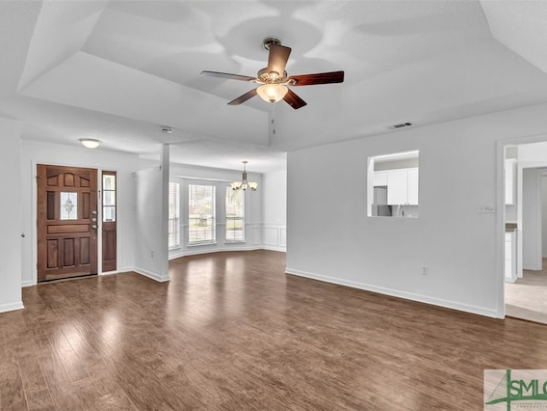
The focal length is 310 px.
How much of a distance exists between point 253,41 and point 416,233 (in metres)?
3.42

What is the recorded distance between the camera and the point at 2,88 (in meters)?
3.11

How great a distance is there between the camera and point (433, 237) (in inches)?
171

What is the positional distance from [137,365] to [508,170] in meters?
6.63

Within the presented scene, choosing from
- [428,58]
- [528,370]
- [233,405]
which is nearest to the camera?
[233,405]

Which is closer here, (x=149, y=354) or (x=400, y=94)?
(x=149, y=354)

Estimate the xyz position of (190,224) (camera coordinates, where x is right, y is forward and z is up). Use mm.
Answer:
(-2412, 8883, -542)

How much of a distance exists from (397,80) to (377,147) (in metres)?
1.28

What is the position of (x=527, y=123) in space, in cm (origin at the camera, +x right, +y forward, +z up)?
(298, 359, 97)

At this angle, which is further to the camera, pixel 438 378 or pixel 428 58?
pixel 428 58

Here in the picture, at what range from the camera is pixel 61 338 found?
3.19 meters

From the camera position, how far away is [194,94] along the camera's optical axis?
4.35 m

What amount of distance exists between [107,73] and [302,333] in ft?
12.0

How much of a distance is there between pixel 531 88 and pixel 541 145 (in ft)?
11.6

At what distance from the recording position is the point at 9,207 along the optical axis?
413 cm

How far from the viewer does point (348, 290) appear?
502 cm

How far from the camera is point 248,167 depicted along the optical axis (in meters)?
8.92

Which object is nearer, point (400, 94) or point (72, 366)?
point (72, 366)

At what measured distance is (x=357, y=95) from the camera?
427 cm

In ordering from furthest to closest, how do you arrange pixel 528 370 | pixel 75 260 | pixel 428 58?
pixel 75 260
pixel 428 58
pixel 528 370

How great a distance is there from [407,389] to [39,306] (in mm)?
4639

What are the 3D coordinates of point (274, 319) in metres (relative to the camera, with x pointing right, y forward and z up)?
(0.02, 3.71, -1.38)

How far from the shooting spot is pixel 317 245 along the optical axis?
5.82 meters
